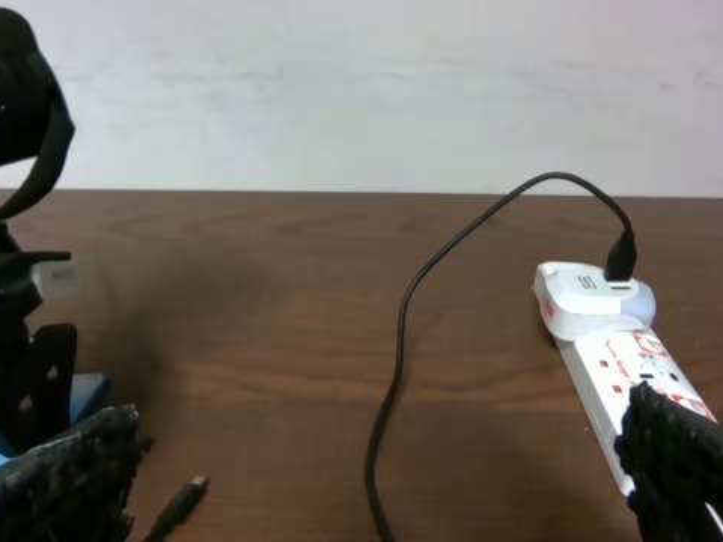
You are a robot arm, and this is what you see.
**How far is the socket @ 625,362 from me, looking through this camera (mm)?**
Approximately 298 mm.

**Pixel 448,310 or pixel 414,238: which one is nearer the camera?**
Pixel 448,310.

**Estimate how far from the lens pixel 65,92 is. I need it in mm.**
Approximately 574 mm.

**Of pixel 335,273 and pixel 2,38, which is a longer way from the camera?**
Pixel 335,273.

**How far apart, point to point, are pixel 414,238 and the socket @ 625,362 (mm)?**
Approximately 251 mm.

